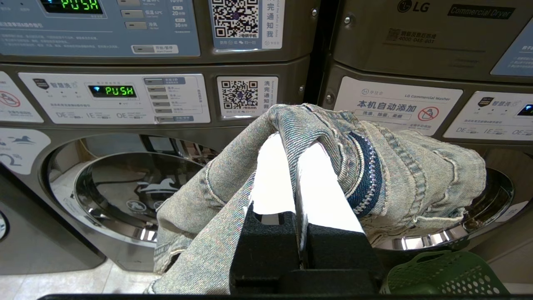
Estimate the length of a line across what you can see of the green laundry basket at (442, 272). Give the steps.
Actual span ~ 35.9 cm
Edge pixels: (389, 271), (494, 273)
Span in the image = sqrt((494 - 389)**2 + (273 - 271)**2) = 105 px
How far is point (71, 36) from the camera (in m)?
0.363
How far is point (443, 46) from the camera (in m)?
0.372
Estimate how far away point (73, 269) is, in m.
1.105
